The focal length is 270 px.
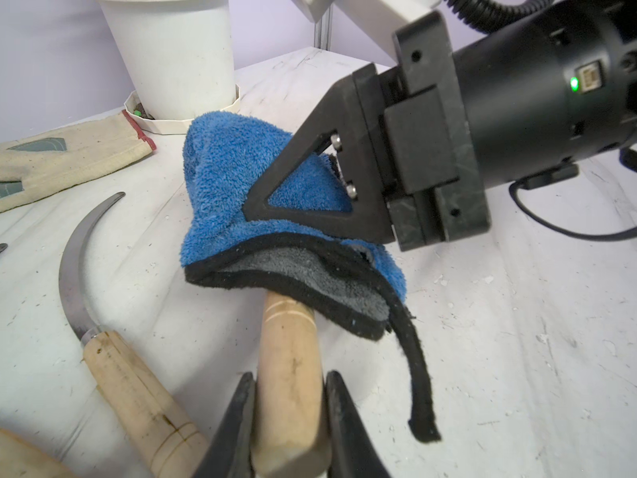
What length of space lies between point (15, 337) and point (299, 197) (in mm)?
211

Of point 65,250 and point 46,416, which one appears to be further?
point 65,250

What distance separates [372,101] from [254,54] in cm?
58.5

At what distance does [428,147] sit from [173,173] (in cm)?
28.9

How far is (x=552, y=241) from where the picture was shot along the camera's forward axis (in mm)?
256

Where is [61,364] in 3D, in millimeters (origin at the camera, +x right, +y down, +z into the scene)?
(-161, 74, 155)

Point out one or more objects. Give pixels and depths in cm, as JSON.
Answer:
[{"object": "small sickle", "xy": [288, 343], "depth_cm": 9.1}, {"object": "blue microfibre cloth", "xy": [233, 178], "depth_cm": 13.6}]

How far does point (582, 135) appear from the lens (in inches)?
3.96

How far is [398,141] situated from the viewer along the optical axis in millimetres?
87

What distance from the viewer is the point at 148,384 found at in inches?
5.35

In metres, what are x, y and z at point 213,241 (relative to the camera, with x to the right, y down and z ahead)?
(-0.056, 0.001, 0.137)

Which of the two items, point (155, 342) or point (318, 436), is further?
point (155, 342)

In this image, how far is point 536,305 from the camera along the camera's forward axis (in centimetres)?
21.1

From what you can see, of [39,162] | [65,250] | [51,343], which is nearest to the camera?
[51,343]

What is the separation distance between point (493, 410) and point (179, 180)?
0.317 meters

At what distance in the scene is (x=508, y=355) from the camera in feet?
0.607

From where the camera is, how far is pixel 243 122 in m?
0.140

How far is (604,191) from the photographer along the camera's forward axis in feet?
1.021
